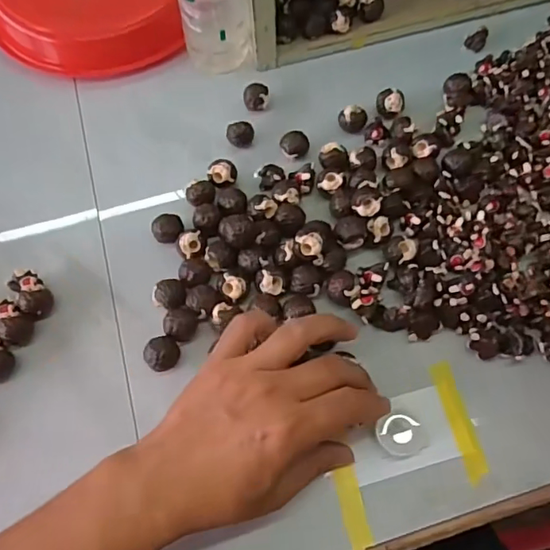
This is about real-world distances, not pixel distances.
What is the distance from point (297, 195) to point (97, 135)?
0.658ft

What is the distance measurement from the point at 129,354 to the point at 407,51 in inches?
16.03

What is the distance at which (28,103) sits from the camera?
515mm

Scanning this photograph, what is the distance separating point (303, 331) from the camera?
31.5cm

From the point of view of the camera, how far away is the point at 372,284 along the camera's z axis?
15.78 inches

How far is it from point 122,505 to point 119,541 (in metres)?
0.018

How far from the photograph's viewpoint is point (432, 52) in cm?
53.2

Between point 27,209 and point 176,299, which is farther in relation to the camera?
point 27,209

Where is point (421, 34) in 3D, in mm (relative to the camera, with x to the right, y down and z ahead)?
(152, -249, 538)

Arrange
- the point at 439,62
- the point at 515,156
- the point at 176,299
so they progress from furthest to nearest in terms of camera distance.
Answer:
the point at 439,62, the point at 515,156, the point at 176,299

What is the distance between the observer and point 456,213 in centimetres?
42.6

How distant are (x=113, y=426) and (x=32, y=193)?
241 millimetres

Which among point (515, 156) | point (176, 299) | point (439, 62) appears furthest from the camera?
point (439, 62)

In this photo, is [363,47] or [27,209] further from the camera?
[363,47]

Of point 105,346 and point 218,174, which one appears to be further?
point 218,174

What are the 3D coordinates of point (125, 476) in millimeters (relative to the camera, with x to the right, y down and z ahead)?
(-82, 111, 285)

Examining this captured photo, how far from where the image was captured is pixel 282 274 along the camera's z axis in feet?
1.320

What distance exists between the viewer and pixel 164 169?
0.472 m

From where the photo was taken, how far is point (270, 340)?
1.040 feet

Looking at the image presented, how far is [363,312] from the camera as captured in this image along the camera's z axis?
388 millimetres

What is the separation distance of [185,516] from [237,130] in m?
0.318

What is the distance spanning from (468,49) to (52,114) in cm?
42.2

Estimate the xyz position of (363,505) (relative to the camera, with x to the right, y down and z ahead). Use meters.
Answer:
(0.059, 0.153, 0.343)
